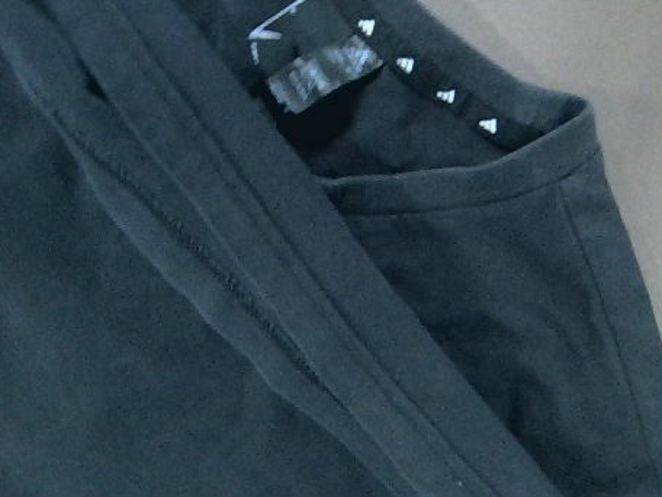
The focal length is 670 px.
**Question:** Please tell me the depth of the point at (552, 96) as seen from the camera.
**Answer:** I'd say 22.8 centimetres.

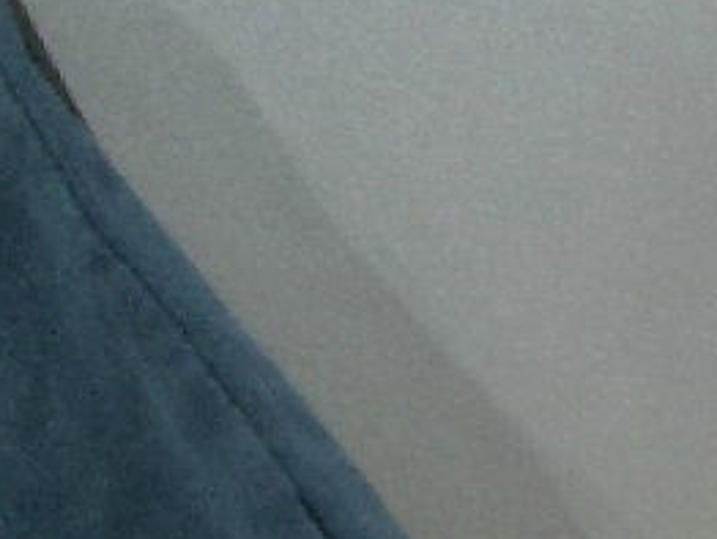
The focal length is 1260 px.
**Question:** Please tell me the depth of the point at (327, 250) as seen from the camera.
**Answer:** I'd say 21.3 centimetres.

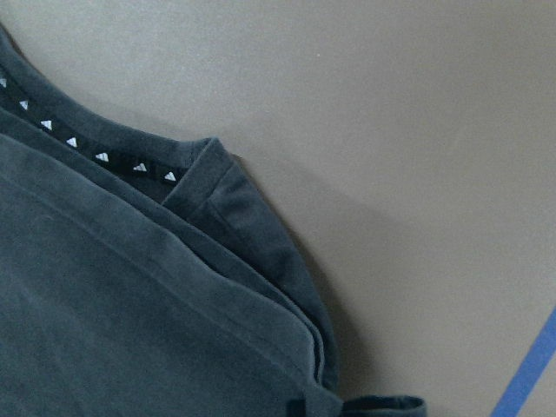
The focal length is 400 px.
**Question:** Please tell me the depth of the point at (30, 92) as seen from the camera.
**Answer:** I'd say 22.3 centimetres.

